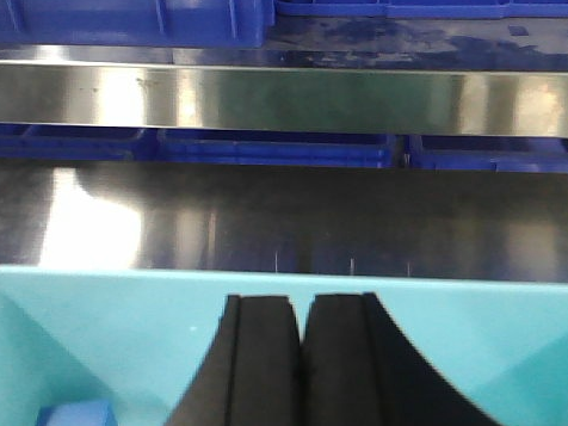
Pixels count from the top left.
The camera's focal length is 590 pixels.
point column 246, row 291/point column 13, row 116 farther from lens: point column 13, row 116
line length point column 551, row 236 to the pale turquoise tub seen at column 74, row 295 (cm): 34.5
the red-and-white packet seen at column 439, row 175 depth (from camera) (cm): no red-and-white packet in this image
